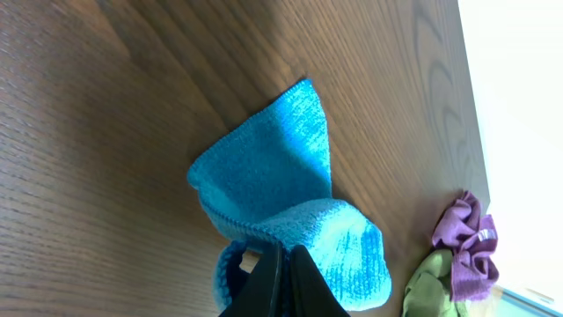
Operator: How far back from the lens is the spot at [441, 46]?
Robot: 399 mm
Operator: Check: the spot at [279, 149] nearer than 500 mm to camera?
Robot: Yes
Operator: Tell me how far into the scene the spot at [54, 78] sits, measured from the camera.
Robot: 128 mm
